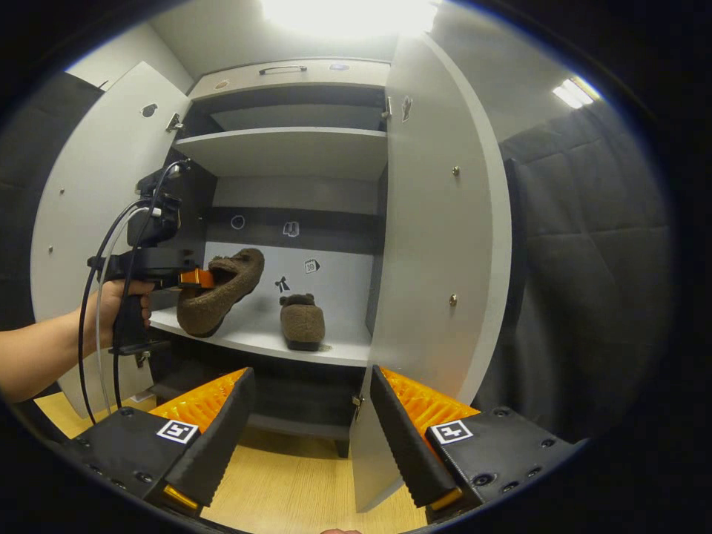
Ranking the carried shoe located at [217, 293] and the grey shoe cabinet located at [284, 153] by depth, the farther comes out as the grey shoe cabinet.
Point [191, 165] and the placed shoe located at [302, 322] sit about 526mm from each other.
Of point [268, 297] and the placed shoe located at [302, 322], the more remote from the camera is point [268, 297].
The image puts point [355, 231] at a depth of 641mm.
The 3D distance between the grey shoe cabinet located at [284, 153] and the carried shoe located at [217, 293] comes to 386mm.
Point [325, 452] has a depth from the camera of 375mm.
